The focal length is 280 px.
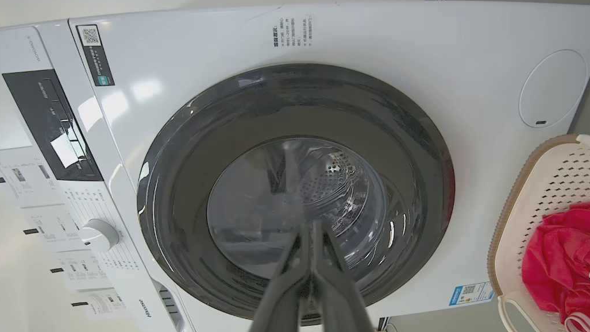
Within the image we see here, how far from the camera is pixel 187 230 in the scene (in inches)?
17.68

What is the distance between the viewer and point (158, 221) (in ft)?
1.401

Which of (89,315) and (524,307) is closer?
(524,307)

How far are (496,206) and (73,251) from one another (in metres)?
0.784

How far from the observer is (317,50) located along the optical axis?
1.175ft

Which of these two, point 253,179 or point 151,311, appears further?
point 151,311

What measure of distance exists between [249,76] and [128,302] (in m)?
0.542

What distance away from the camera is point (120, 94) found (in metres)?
0.380

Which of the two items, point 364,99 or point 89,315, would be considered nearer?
point 364,99

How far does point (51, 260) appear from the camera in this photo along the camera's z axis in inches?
21.98

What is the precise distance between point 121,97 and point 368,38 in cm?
33.0

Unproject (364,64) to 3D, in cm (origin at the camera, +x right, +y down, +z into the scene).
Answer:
(9.0, -13.2, 36.5)

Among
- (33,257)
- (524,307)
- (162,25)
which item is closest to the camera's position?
(162,25)

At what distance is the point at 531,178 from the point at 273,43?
0.405 m

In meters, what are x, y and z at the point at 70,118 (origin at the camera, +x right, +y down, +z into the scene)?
(-0.308, -0.066, 0.394)

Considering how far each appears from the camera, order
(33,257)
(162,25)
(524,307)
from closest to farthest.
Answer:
(162,25) → (524,307) → (33,257)

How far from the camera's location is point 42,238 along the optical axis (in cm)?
51.4

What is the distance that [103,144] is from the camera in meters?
0.411

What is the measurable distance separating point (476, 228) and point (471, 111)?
0.239m

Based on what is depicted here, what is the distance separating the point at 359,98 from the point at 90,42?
1.103 feet

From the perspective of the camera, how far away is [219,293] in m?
0.505

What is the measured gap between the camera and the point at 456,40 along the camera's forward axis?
352 millimetres

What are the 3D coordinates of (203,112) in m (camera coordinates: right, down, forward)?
(-0.112, -0.065, 0.352)
